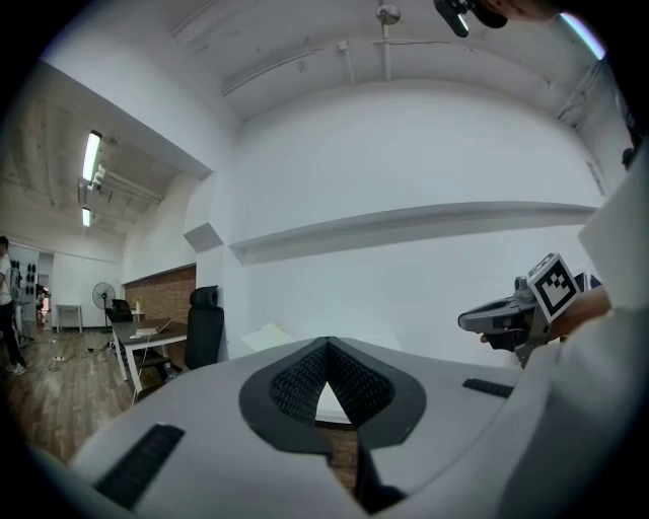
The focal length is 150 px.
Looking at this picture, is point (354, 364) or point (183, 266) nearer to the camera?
point (354, 364)

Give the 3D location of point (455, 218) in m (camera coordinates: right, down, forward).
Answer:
(0.882, -0.282, 0.836)

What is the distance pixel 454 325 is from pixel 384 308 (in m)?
0.47

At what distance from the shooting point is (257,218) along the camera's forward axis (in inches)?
40.71

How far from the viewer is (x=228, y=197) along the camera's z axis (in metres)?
1.13

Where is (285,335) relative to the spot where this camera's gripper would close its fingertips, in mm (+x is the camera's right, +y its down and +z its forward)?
(-239, 383, 711)

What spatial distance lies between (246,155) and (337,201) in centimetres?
112.5

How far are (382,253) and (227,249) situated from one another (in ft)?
3.71

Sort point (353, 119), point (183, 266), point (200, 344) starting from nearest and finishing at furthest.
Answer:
point (200, 344)
point (353, 119)
point (183, 266)

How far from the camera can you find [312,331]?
3.139 feet

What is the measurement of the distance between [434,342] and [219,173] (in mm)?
2032

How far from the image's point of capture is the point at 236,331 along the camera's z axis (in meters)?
1.00

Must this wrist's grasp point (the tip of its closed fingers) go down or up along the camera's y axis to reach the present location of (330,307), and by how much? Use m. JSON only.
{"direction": "down", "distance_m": 0.254}

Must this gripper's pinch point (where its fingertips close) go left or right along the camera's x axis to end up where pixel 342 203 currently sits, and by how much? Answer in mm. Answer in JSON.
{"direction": "right", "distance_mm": 92}

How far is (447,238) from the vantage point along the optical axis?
2.736 feet

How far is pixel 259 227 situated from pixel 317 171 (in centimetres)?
56.3

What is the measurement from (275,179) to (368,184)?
2.264ft

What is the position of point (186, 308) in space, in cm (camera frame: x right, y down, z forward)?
(-162.2, 57.0, 137.7)

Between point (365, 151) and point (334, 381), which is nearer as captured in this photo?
point (334, 381)

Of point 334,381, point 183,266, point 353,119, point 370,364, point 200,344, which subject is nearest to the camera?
point 370,364

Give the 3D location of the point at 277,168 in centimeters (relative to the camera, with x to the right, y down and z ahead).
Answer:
(-37.9, -72.1, 107.6)

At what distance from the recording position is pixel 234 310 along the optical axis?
103.4 cm

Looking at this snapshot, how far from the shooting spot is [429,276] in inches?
32.77

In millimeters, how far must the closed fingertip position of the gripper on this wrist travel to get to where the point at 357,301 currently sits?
858

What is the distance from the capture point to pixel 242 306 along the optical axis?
111.3 centimetres

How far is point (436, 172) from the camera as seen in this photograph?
75.6 centimetres

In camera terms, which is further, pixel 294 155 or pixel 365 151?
pixel 294 155
